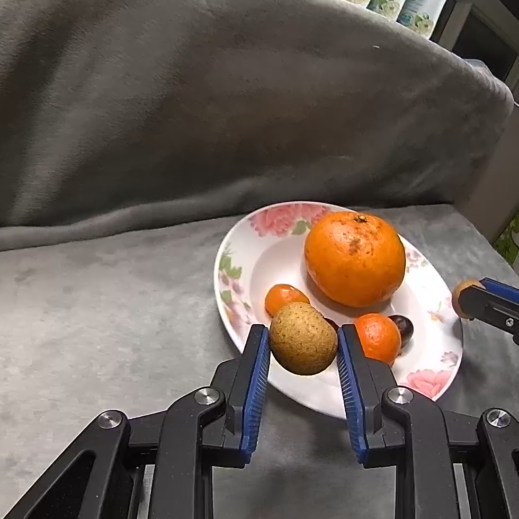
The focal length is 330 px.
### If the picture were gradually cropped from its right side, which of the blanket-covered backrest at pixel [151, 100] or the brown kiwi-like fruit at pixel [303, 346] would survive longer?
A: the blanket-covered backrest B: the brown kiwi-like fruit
A

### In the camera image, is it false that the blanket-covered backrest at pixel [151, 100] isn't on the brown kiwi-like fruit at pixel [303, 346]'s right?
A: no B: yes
A

